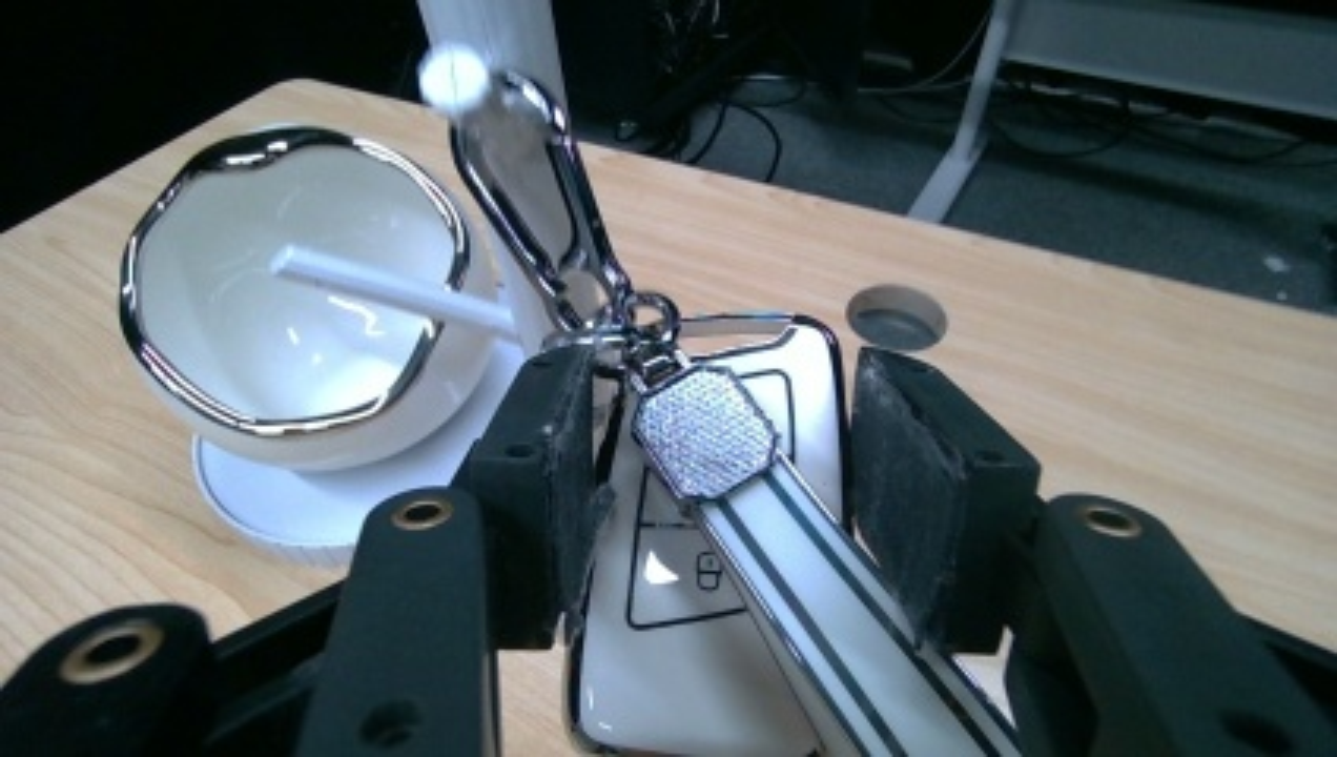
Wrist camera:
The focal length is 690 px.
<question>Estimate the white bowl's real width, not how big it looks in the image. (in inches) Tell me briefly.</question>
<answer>5.1 inches wide.</answer>
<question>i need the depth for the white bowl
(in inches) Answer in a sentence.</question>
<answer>The depth is 12.0 inches.</answer>
